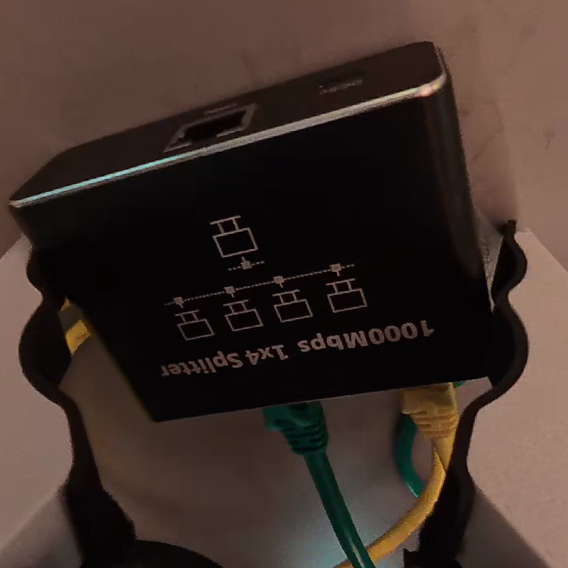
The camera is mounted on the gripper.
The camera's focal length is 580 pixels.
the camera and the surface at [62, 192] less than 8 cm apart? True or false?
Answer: False
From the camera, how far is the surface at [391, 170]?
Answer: 10.0 cm
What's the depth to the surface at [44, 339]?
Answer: 10.0 cm
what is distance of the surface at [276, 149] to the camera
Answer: 10.1 cm
